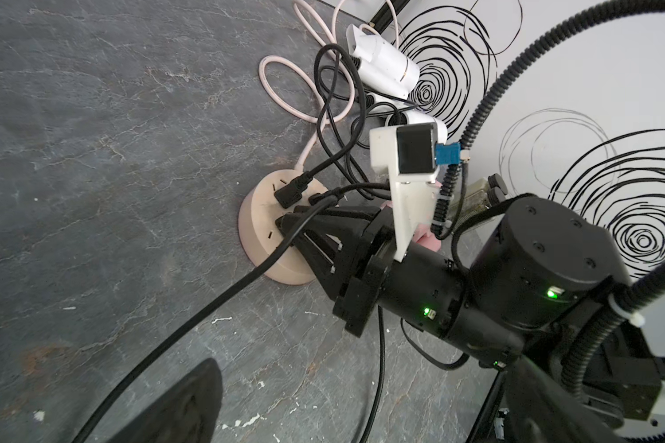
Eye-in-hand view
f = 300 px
Which direction should a lid resting on the plug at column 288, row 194 be shifted in the image to cover the blue connector instead, right or left? Answer: Right.
Suppose the blue connector leans over sideways onto the plug. Which side of the blue connector should be propped, left or right, camera's view? Answer: Left.
